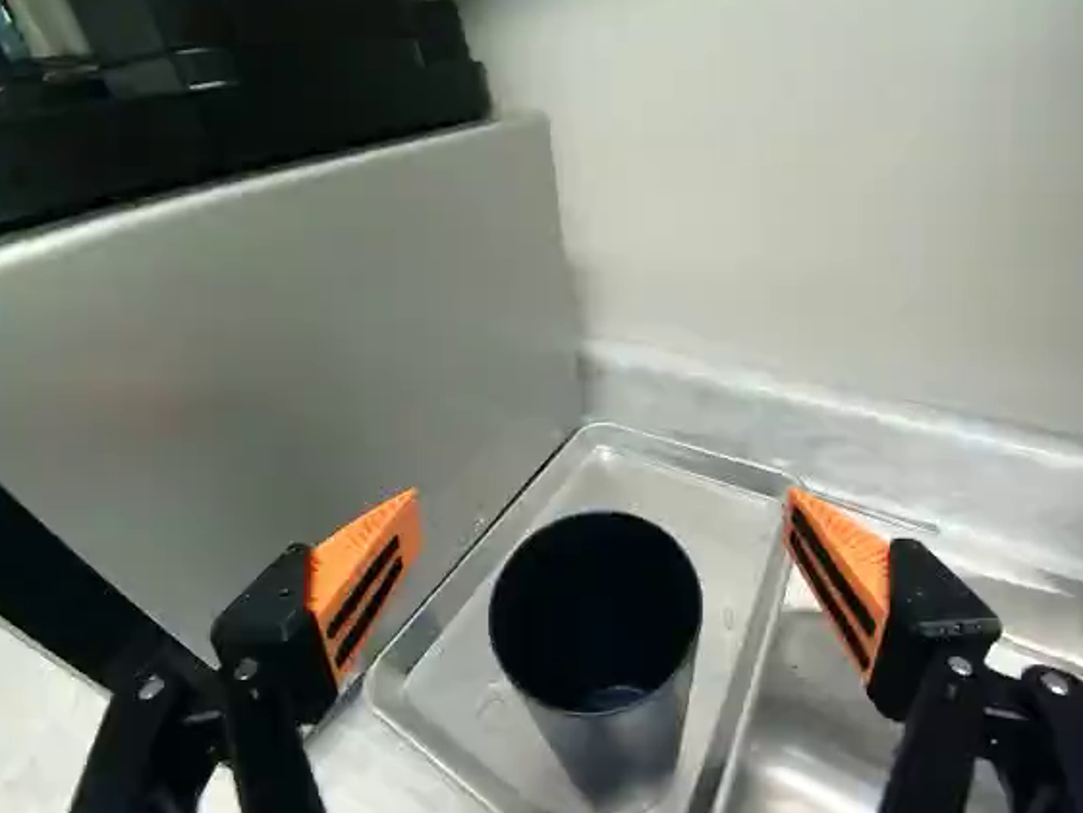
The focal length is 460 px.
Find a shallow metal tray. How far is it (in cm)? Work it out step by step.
Position in the image: (448, 698)
Edge pixels: (441, 586), (756, 686)
Span in pixels = √((756 - 441)² + (686 - 586)²) = 330 px
Physical span ≈ 23.8 cm
Distance from the camera = focal length × physical span / span in pixels = 460 × 23.8 / 330 = 33.2 cm
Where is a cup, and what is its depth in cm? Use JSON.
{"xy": [620, 748], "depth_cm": 17.9}
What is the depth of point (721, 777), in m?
0.259
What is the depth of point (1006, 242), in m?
0.307
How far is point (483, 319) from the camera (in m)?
0.331
